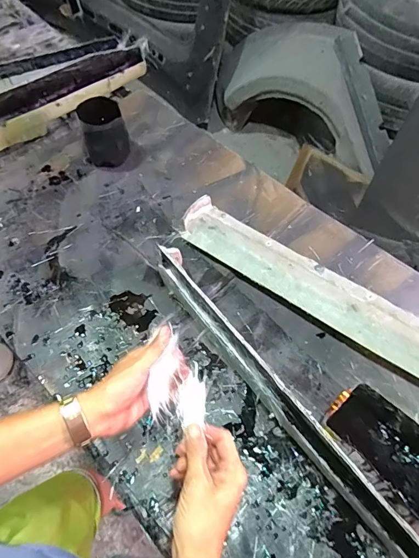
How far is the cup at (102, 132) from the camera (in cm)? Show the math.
Edge pixels: (95, 97), (113, 168)
Actual size ≈ 16.8 cm
Size in pixels = sqrt((113 - 95)^2 + (168 - 97)^2) = 73 px
Focal length ≈ 400 px
Distance from the camera = focal length * actual size / size in pixels = 400 * 16.8 / 73 = 92.1 cm
